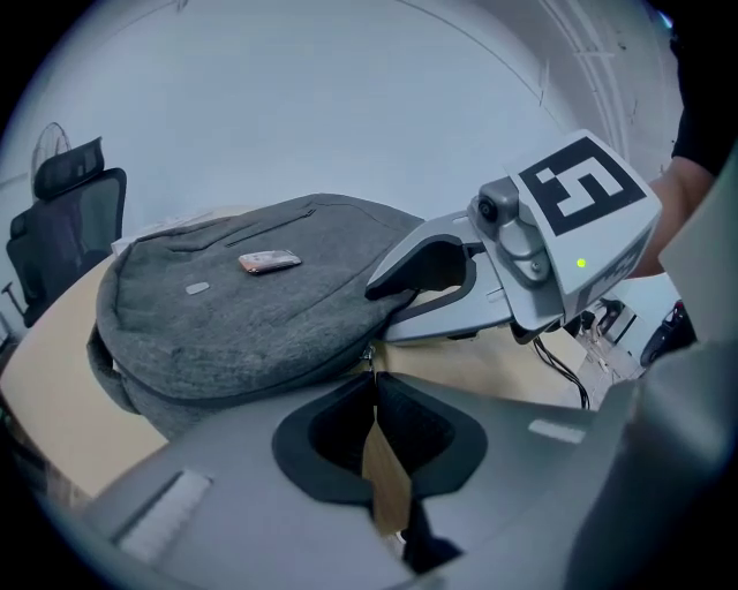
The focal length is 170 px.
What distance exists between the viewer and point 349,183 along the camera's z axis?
0.77 metres

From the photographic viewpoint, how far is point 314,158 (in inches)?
26.10

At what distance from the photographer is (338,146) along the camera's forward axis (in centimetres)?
65.9

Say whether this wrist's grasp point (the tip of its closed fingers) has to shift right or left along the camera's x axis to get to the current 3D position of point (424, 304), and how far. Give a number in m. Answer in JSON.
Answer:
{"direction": "right", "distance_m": 0.032}

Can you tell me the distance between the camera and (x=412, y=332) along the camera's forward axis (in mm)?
121

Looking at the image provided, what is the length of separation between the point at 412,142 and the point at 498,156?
64.4 centimetres

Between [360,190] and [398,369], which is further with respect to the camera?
[360,190]

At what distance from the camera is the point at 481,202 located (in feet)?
0.32

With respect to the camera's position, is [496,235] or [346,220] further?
[346,220]

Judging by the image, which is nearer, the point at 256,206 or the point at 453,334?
the point at 453,334

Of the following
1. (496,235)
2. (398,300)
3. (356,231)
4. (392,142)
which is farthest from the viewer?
(392,142)

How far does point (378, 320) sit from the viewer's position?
131mm

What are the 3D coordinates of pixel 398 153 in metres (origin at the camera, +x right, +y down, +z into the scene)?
(0.140, -0.686, 0.733)

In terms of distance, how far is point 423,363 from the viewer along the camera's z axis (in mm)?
156

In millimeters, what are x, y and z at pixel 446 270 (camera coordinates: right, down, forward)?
(73, -20, 158)

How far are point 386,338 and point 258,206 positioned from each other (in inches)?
33.52

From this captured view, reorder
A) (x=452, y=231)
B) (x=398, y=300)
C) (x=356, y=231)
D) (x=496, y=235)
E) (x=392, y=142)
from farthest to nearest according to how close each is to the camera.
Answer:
(x=392, y=142), (x=356, y=231), (x=398, y=300), (x=452, y=231), (x=496, y=235)

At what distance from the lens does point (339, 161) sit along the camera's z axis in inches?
27.58

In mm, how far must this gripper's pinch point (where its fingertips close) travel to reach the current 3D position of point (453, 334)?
53

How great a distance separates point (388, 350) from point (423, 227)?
121 mm

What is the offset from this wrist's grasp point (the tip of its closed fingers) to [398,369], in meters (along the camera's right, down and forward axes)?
(0.017, 0.018, 0.038)

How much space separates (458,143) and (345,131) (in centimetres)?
62.2

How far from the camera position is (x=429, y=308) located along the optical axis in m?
0.12

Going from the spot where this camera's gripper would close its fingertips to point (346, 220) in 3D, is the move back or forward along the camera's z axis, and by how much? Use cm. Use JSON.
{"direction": "forward", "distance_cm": 21.4}

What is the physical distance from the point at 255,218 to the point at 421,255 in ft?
0.94

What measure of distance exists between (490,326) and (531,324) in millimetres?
24

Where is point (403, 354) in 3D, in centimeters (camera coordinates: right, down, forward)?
(3.2, 6.2, 16.3)
